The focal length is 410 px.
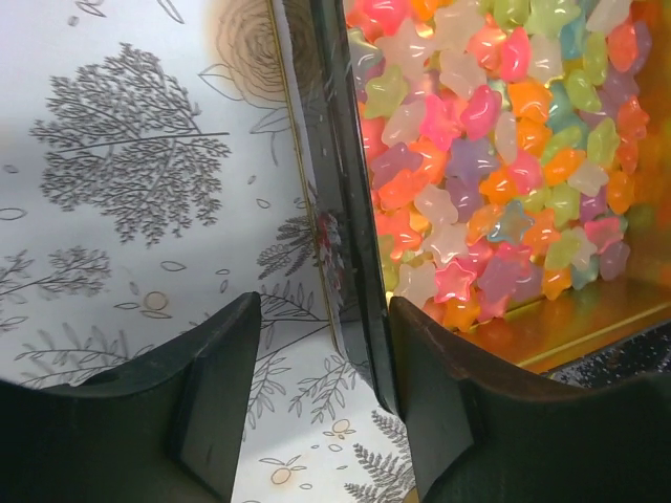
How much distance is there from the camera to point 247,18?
0.140 m

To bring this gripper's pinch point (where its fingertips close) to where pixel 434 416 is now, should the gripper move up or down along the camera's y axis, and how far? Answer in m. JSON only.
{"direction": "down", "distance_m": 0.018}

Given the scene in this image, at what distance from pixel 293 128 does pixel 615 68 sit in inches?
6.09

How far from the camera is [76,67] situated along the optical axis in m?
0.126

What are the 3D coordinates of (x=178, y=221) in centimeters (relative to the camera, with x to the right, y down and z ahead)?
(-5.2, -1.2, 14.5)

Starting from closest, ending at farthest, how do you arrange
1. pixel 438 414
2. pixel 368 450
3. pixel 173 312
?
pixel 438 414
pixel 173 312
pixel 368 450

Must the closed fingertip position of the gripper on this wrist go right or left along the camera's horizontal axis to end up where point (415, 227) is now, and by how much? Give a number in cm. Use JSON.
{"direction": "right", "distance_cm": 3.7}

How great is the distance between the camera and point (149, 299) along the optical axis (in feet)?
0.481

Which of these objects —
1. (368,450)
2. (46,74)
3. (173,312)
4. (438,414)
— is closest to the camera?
(438,414)

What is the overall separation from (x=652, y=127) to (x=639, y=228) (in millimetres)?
50

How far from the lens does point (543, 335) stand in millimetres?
179

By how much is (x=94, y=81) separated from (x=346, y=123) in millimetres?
82

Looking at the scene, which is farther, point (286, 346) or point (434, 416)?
point (286, 346)

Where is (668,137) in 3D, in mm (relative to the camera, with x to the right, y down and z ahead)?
(162, -56, 192)

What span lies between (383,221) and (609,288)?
131 mm

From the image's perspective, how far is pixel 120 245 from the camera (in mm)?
140

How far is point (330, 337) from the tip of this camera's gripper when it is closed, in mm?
31

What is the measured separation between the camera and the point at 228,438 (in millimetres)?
109

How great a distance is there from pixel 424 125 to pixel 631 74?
11.6 centimetres

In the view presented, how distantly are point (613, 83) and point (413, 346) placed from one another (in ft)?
0.556

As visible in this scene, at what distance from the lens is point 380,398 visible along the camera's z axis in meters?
0.136

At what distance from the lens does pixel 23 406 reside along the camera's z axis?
4.0cm

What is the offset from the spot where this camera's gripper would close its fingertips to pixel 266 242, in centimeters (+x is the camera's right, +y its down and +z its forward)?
(-2.2, -2.3, 0.8)

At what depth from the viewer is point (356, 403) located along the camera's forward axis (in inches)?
7.33

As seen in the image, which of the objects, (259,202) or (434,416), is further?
(259,202)

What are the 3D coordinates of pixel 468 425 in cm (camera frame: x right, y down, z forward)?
(2.4, 2.9, 7.0)
